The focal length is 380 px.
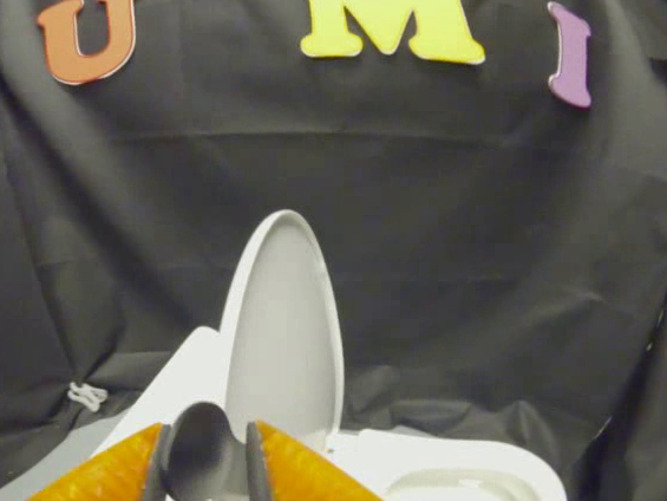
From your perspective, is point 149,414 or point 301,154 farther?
point 301,154

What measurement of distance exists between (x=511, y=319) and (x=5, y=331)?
4.819ft

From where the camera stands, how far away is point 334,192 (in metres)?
0.876

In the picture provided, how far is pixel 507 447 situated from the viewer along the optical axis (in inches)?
19.36

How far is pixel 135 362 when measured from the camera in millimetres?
1068

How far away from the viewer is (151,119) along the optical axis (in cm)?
79.5

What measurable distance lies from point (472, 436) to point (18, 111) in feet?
6.020

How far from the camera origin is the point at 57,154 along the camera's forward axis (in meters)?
0.765

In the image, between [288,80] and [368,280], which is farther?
[368,280]

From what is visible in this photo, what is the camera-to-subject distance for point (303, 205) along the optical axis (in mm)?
894

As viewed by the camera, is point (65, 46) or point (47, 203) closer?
point (65, 46)

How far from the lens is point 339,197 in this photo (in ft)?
2.898

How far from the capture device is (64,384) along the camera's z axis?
3.098ft

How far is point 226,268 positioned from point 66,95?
0.707 m

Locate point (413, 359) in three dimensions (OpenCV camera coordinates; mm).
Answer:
(260, 367, 1102)

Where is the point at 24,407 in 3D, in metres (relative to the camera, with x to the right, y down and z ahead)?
(-0.927, 0.566, 0.791)

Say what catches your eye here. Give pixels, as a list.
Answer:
- white toilet lid [282,318]
- grey rounded handle [198,455]

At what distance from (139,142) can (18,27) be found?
574mm
